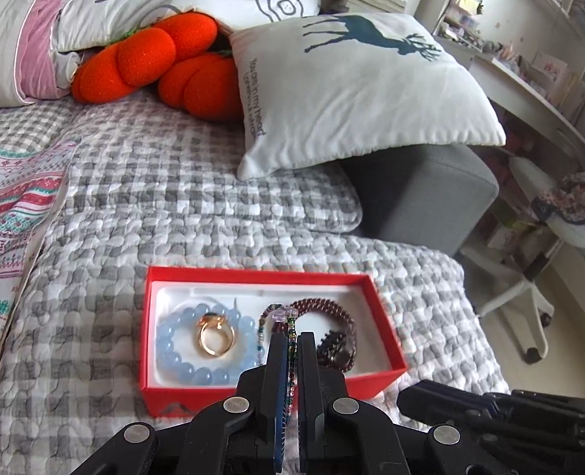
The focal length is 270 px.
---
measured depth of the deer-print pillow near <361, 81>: 397 millimetres.
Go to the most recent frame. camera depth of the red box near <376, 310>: 250 millimetres.
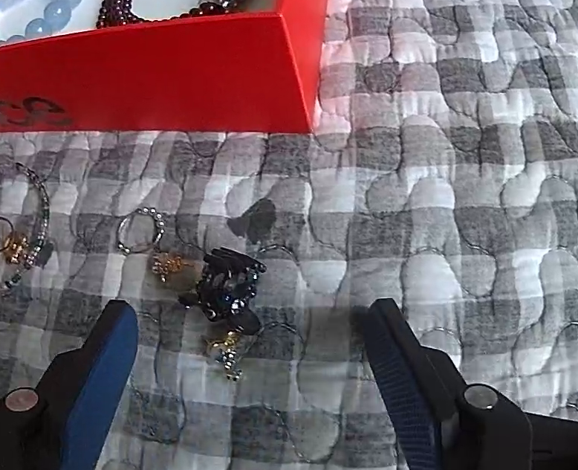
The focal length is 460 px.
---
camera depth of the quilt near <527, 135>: 146 millimetres.
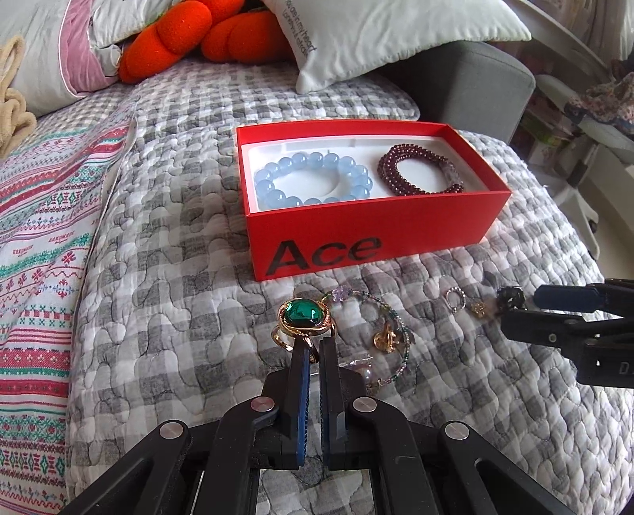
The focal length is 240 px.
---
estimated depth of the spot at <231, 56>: 476 millimetres.
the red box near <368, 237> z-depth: 173 millimetres.
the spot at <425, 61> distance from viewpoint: 361 millimetres.
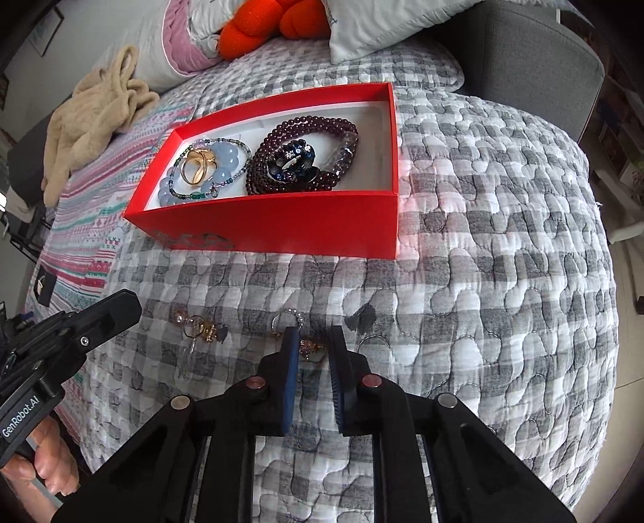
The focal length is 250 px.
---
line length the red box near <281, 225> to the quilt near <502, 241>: 130 millimetres.
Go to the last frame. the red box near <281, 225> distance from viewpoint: 120 millimetres.
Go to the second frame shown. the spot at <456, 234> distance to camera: 139 millimetres.
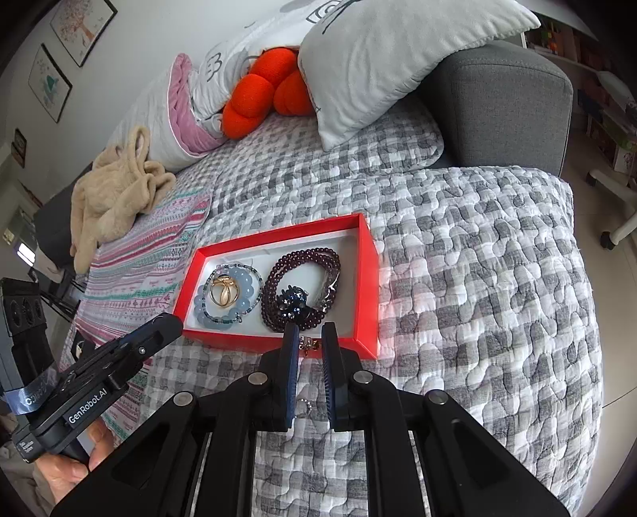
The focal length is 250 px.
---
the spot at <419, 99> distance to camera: 369 millimetres.
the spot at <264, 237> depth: 212 millimetres.
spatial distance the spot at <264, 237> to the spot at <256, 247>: 17 millimetres.
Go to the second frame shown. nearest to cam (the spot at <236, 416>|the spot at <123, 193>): The spot at <236, 416>.
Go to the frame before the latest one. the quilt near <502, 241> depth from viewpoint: 118 millimetres.
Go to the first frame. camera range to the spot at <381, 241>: 436 millimetres.
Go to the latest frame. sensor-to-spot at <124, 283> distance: 583 millimetres.
